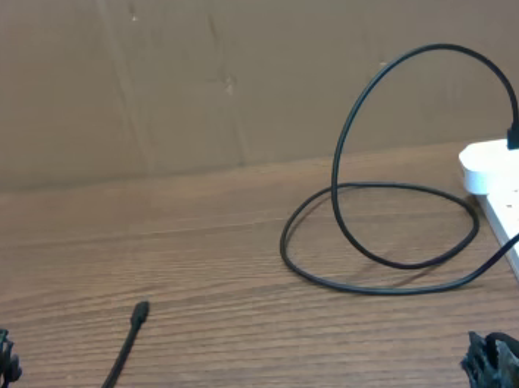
1. Horizontally speaking, is the white plug adapter @ column 510, row 182 right of the tool tip? (Y/N)
Y
2. Along the approach vector, what's the offset from the TCP to the white plug adapter @ column 510, row 182 (cm)?
approximately 30 cm
